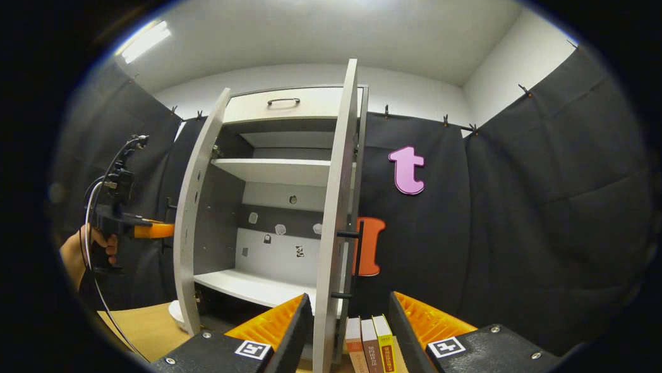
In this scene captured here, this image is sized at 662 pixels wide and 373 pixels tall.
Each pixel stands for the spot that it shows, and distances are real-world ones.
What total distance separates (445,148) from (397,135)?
0.842 feet

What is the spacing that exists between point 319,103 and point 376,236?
587mm

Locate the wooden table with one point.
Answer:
(138, 330)

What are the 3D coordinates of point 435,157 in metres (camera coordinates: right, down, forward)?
(0.497, -0.169, 0.870)

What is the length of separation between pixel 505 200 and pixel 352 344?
2.670 feet

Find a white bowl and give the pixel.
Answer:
(178, 315)

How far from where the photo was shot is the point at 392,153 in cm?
88.5

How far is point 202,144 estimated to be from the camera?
1.383ft

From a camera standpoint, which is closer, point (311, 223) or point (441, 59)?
point (311, 223)

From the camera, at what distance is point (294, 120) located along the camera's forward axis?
535 mm

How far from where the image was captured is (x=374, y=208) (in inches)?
31.83

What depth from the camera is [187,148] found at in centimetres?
86.1

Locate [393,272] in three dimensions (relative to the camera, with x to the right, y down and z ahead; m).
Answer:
(0.245, 0.382, 0.703)

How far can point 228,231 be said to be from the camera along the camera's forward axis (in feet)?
2.120

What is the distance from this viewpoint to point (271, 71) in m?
1.962

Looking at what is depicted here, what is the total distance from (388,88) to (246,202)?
184.4cm

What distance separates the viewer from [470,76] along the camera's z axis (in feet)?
5.431

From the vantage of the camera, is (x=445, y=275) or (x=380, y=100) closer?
(x=445, y=275)
